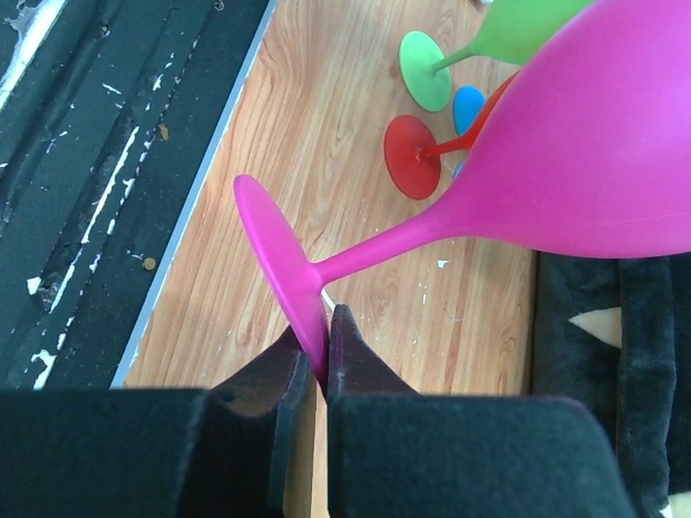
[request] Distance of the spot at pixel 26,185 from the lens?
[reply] About 19.3cm.
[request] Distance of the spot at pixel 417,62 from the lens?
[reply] About 39.2cm.
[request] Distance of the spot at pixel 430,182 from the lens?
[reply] About 39.1cm.
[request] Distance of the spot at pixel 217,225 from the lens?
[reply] About 25.4cm.
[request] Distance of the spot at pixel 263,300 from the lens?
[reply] About 27.0cm.
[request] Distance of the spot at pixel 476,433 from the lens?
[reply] About 3.1cm.
